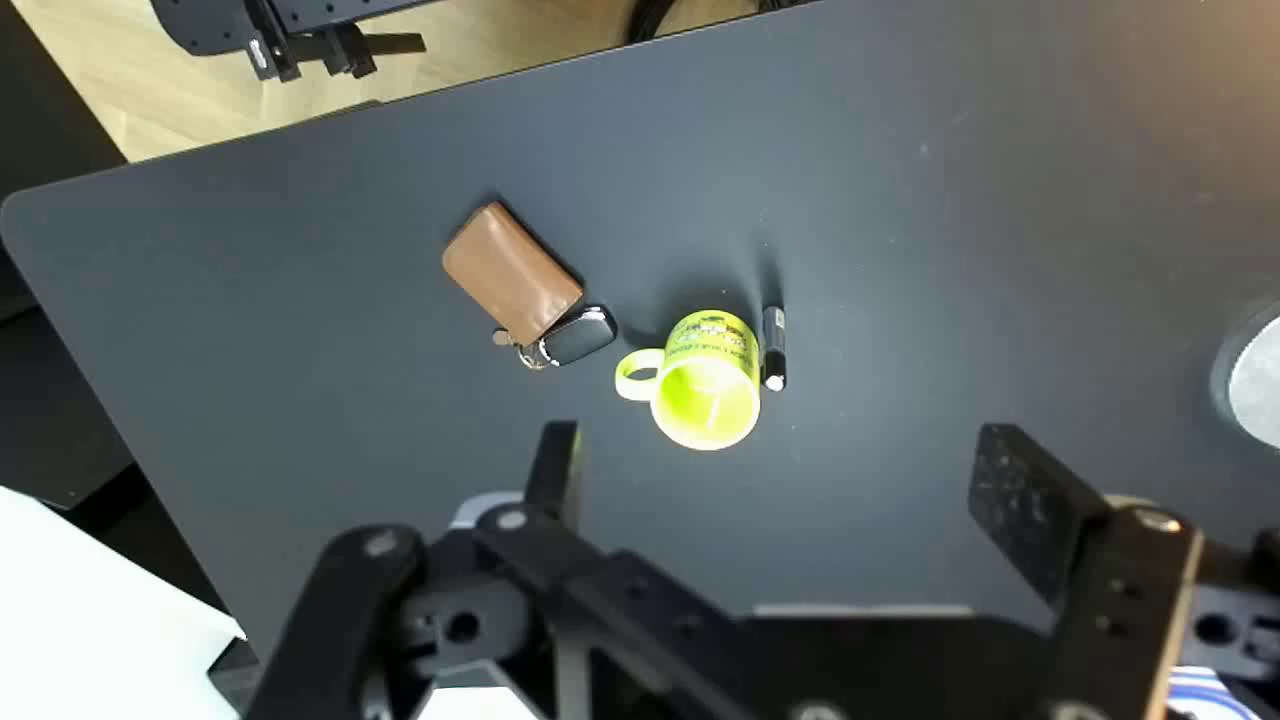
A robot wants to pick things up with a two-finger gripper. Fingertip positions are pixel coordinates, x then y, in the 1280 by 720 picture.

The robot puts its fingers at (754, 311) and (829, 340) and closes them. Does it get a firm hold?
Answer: No

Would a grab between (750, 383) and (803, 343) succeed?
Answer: Yes

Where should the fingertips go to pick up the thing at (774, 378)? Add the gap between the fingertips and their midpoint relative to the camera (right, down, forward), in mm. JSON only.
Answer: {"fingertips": [[749, 362], [798, 360]], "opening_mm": 36, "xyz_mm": [99, -2, 561]}

